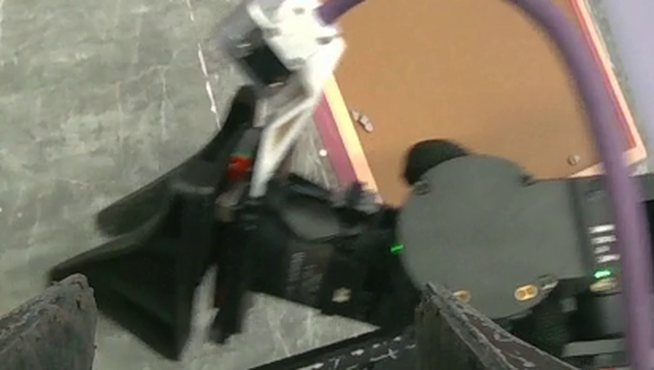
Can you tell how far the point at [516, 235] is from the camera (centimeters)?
22.9

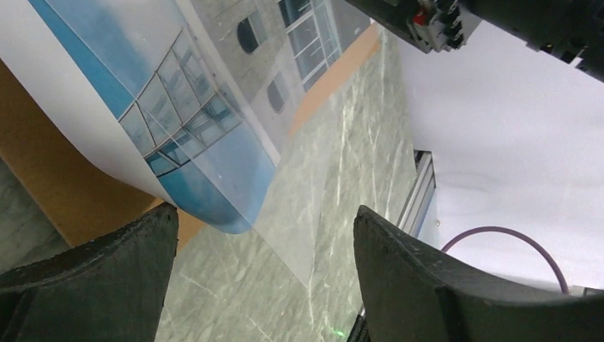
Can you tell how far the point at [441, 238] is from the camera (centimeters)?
66.0

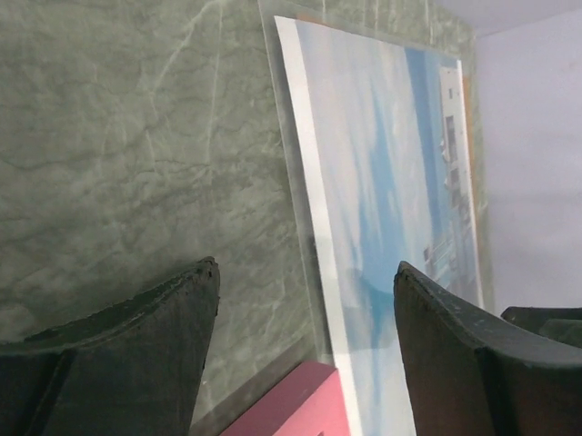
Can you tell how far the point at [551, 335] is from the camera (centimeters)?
24.1

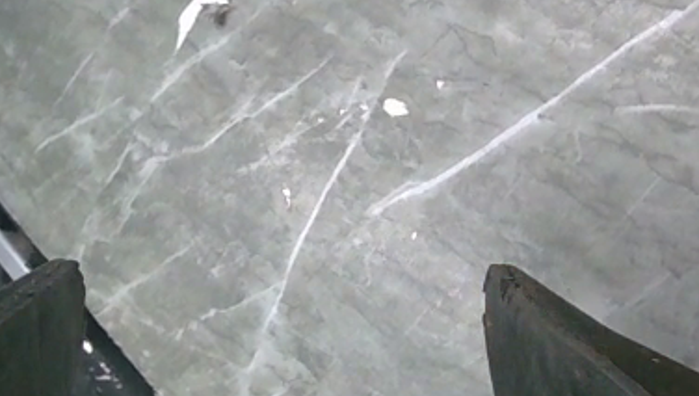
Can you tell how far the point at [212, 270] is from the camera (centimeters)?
27.4

